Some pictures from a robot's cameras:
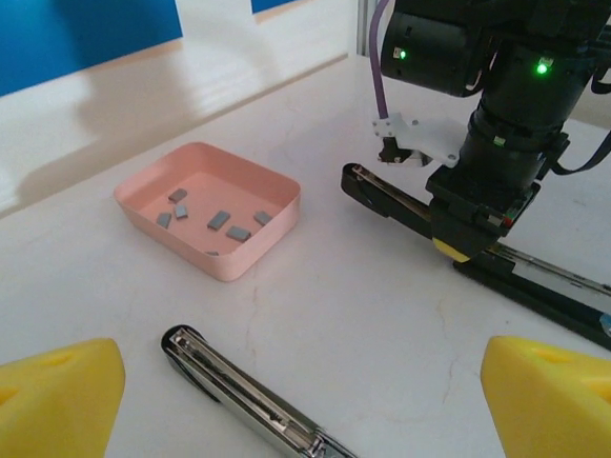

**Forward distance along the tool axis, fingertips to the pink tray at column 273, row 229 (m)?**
0.291 metres.

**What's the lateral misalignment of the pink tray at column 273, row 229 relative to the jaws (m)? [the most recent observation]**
Left by 0.025 metres.

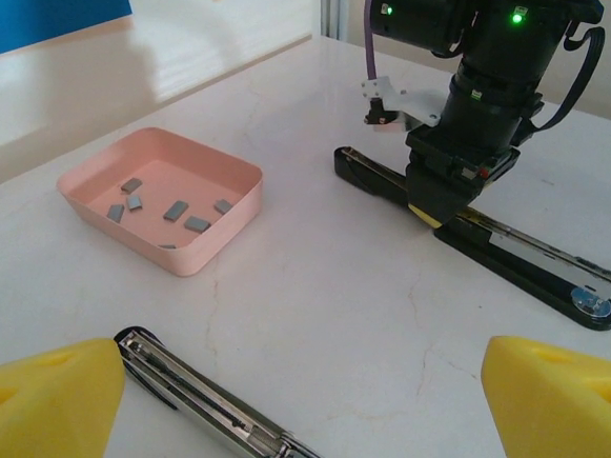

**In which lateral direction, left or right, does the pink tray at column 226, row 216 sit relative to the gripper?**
Left.

